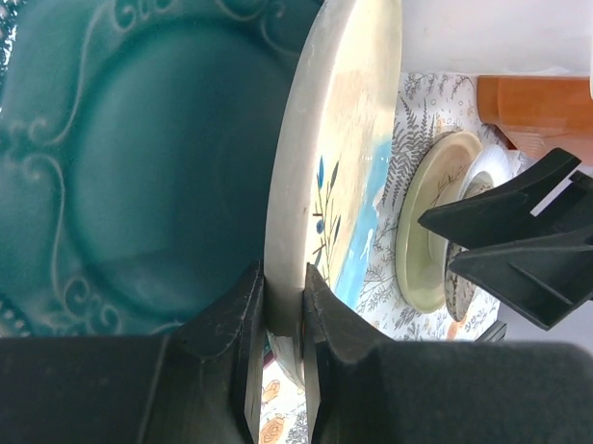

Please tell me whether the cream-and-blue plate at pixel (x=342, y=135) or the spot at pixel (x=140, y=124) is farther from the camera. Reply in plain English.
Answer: Of the two, the cream-and-blue plate at pixel (x=342, y=135) and the spot at pixel (x=140, y=124), the farther is the cream-and-blue plate at pixel (x=342, y=135).
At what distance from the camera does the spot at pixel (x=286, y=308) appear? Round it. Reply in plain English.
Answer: The picture puts the spot at pixel (x=286, y=308) at a depth of 12 cm.
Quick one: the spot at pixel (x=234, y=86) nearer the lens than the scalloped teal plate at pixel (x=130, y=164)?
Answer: nope
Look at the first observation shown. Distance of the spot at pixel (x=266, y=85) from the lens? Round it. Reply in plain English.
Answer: The z-distance from the camera to the spot at pixel (x=266, y=85) is 18 cm.
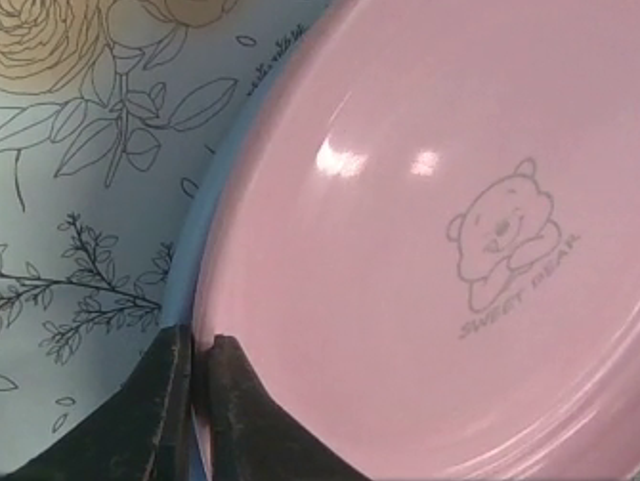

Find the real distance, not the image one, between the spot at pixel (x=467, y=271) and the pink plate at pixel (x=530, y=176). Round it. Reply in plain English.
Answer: The direct distance between the spot at pixel (x=467, y=271) and the pink plate at pixel (x=530, y=176) works out to 3 cm.
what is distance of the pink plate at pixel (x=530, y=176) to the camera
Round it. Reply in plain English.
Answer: The pink plate at pixel (x=530, y=176) is at a depth of 21 cm.
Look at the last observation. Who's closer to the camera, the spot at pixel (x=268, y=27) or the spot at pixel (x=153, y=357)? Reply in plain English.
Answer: Between the spot at pixel (x=268, y=27) and the spot at pixel (x=153, y=357), the one that comes first in depth is the spot at pixel (x=153, y=357).
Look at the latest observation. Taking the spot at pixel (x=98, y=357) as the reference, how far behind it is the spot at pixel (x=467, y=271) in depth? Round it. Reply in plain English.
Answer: Taking the spot at pixel (x=98, y=357) as the reference, the spot at pixel (x=467, y=271) is farther away by 4 cm.
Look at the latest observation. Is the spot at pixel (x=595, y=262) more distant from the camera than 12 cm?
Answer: yep
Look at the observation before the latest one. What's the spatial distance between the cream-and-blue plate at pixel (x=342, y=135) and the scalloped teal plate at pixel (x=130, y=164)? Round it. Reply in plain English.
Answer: Measured in 3D, the distance from the cream-and-blue plate at pixel (x=342, y=135) to the scalloped teal plate at pixel (x=130, y=164) is 10 cm.
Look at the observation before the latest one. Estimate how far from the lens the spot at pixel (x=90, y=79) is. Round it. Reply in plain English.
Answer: The spot at pixel (x=90, y=79) lies at roughly 12 cm from the camera.
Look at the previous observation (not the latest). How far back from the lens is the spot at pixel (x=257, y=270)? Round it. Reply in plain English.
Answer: Relative to the camera, the spot at pixel (x=257, y=270) sits at a depth of 13 cm.
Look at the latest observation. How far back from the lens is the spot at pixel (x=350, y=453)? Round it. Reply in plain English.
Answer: The distance from the camera to the spot at pixel (x=350, y=453) is 21 cm.
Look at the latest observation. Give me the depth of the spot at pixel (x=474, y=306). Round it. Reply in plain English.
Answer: Seen from the camera, the spot at pixel (x=474, y=306) lies at a depth of 22 cm.
